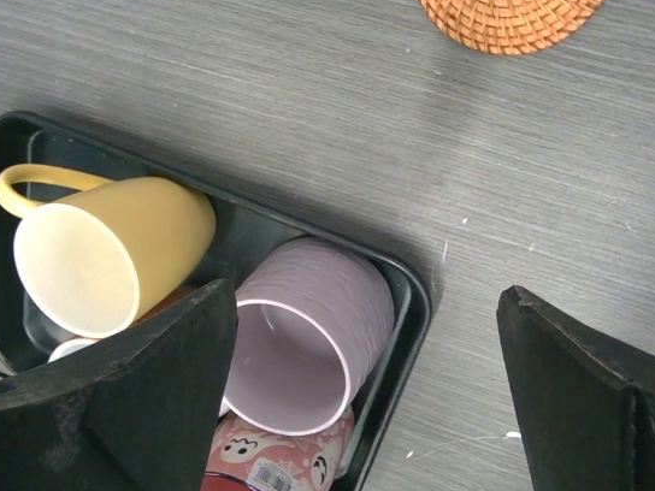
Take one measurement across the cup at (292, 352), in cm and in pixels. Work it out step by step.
True size ≈ 11.9 cm
Edges: (256, 426), (344, 249)
Size in pixels = √((344 - 256)² + (426 - 249)²) = 198 px
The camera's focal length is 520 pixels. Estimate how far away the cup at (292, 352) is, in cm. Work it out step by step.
Depth = focal length · true size / size in pixels = 520 · 11.9 / 198 = 31.3 cm
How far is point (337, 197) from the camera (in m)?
0.34
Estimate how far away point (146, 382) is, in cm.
9.1
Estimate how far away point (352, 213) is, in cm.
34.6
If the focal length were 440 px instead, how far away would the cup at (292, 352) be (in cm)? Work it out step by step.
Depth = focal length · true size / size in pixels = 440 · 11.9 / 198 = 26.4 cm
